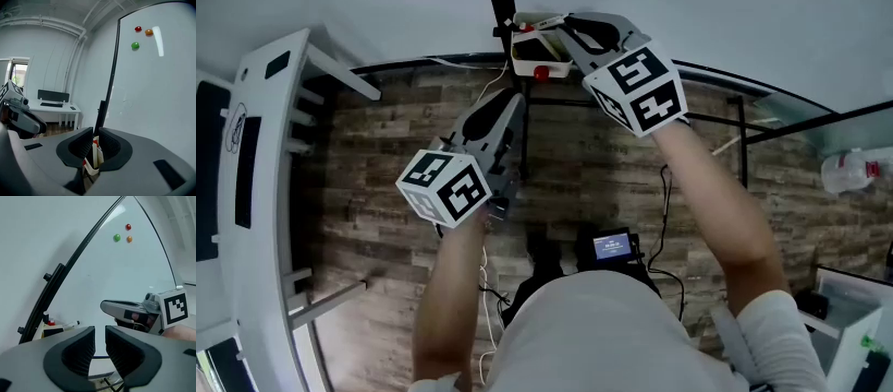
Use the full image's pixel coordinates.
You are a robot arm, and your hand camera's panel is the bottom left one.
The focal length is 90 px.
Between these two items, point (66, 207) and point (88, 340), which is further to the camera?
point (66, 207)

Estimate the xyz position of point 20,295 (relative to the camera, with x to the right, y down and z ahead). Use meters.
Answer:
(-0.229, 0.010, 0.218)

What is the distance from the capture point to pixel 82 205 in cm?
22.9

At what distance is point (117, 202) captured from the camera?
0.284 metres

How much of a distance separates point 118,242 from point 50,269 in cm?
28.6

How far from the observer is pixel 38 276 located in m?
0.231

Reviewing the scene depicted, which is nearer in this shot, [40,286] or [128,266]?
[40,286]

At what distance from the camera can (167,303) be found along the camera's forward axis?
0.464 ft

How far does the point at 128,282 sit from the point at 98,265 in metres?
0.183

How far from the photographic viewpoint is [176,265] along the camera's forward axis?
168.4cm

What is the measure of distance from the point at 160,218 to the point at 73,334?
2.004 m

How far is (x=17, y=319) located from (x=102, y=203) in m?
0.523

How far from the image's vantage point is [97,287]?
334 millimetres

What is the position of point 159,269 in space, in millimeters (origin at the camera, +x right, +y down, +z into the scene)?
(451, -167, 566)

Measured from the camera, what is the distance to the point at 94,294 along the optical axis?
1.103 ft

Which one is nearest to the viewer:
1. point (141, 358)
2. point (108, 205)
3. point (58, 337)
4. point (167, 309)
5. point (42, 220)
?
point (141, 358)

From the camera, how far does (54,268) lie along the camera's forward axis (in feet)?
0.810

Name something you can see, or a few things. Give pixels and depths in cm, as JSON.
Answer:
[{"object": "box", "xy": [51, 327], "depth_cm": 21.8}]
